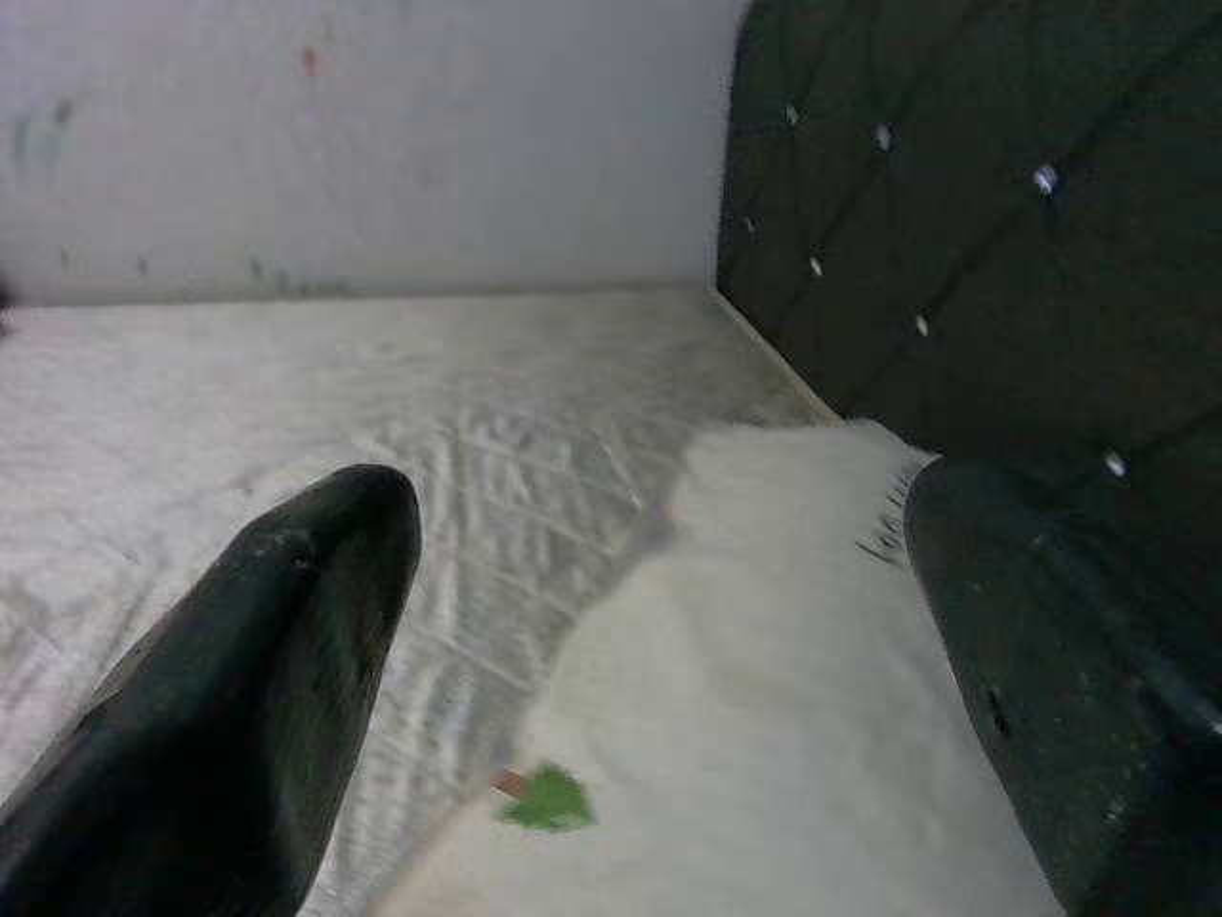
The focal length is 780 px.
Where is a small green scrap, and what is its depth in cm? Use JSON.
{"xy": [552, 797], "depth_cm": 37.4}
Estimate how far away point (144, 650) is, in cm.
6.3
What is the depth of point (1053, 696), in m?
0.071
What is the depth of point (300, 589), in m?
0.068
